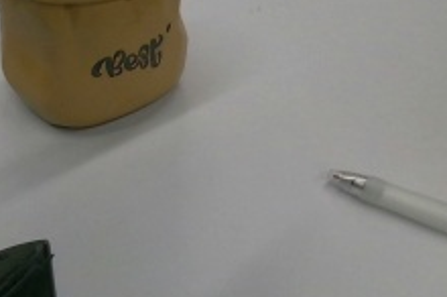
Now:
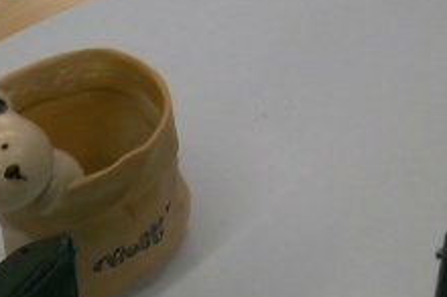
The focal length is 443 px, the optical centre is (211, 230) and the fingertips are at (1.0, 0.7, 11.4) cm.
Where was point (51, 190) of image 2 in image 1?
out of view
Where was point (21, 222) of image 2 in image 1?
out of view
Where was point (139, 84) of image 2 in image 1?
out of view
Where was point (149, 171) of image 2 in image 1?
out of view
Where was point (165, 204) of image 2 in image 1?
[166, 22]
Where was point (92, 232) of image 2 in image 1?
[95, 21]
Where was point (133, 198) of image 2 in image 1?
out of view
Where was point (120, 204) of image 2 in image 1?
out of view
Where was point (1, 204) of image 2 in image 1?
out of view
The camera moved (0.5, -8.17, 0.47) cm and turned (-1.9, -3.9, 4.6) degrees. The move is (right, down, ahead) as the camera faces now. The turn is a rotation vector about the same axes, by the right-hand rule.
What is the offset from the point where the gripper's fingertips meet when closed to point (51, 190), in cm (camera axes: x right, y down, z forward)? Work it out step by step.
Match in image 1: out of view, so can't triangulate
Depth ≈ 13.6 cm
Right of the camera = (x - centre x) * depth / focal length = (51 - 211) * 13.6 / 443 = -4.9 cm
Down from the camera = (y - centre y) * depth / focal length = (190 - 230) * 13.6 / 443 = -1.2 cm
Offset = (right, down, depth) - fingertips = (-4.9, -1.2, 13.6) - (1.0, 0.7, 11.4) = (-5.9, -1.9, 2.2) cm
Between the fingers? no
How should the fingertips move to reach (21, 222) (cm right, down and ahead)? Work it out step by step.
Match in image 1: out of view, so can't triangulate
Depth ≈ 14.8 cm
Right of the camera = (x - centre x) * depth / focal length = (21 - 211) * 14.8 / 443 = -6.3 cm
Down from the camera = (y - centre y) * depth / focal length = (222 - 230) * 14.8 / 443 = -0.3 cm
Offset = (right, down, depth) - fingertips = (-6.3, -0.3, 14.8) - (1.0, 0.7, 11.4) = (-7.3, -1.0, 3.4) cm
Between the fingers? no
